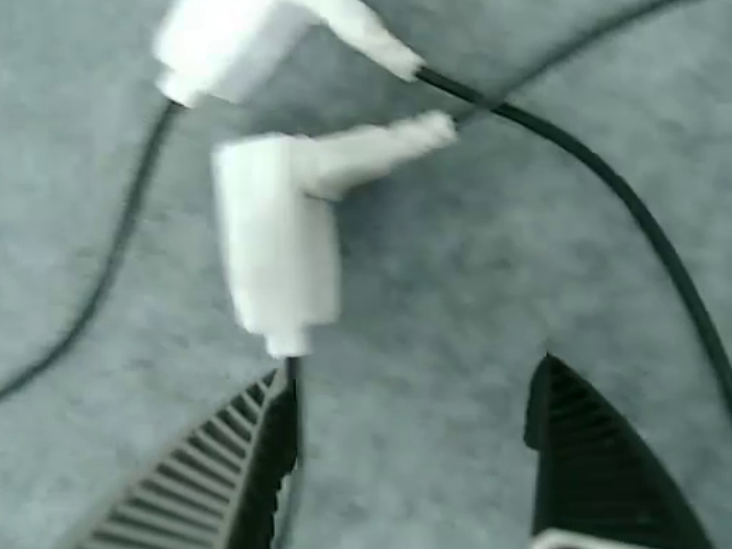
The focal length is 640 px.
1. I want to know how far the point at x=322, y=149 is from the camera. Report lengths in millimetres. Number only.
158
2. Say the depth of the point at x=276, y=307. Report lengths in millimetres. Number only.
158
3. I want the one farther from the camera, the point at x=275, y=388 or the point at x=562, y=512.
point at x=275, y=388
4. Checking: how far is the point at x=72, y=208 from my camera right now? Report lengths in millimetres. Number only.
215
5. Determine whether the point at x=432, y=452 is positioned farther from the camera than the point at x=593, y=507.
Yes
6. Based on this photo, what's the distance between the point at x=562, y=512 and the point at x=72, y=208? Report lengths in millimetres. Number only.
188
